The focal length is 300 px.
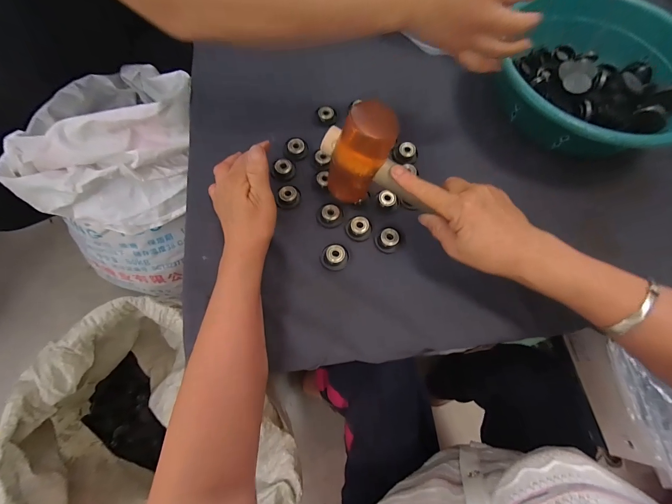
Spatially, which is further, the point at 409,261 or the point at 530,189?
the point at 530,189

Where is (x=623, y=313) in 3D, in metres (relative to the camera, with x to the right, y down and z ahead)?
(0.234, 0.050, 0.249)

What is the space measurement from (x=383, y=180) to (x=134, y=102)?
644mm

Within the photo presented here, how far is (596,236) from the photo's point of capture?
397mm

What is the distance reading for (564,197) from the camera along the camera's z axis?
0.408m

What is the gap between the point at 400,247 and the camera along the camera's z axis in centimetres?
36.8

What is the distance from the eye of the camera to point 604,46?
0.453 metres

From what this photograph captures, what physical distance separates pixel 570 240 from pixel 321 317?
0.346m

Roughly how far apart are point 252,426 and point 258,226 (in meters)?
0.188

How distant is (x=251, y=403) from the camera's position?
0.931ft

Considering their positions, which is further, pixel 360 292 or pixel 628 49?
pixel 628 49

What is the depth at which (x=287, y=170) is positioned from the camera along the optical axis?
39.8 centimetres

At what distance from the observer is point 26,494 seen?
1.196 feet

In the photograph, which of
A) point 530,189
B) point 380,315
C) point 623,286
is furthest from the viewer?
point 530,189

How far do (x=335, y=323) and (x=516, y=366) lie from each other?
0.293m

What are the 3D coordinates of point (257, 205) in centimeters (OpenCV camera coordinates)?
(-7.9, -4.7, 30.9)

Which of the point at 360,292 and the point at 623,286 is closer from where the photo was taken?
the point at 623,286

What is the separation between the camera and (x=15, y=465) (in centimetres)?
37.3

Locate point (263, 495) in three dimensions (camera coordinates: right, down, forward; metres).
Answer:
(-0.097, 0.326, 0.408)

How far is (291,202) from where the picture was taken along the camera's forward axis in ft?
1.255

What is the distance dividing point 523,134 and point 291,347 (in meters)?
0.407

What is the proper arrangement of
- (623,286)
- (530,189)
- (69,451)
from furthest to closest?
1. (69,451)
2. (530,189)
3. (623,286)

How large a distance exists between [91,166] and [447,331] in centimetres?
55.0
